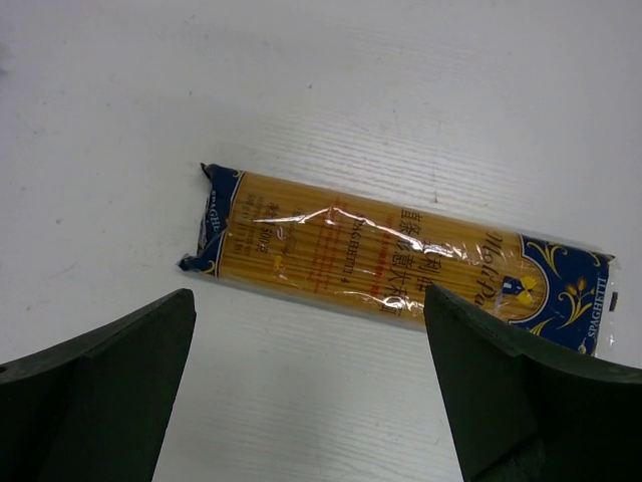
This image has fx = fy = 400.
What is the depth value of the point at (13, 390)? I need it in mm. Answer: About 63 millimetres from the camera.
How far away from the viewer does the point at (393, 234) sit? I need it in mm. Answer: It's roughly 260 millimetres from the lens.
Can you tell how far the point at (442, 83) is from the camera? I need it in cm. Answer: The point at (442, 83) sits about 29.1 centimetres away.
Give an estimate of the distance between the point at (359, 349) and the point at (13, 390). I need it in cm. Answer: Estimated: 23.3 centimetres.
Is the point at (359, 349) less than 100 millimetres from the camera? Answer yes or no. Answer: No.
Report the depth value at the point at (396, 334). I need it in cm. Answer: Approximately 27.9 centimetres.
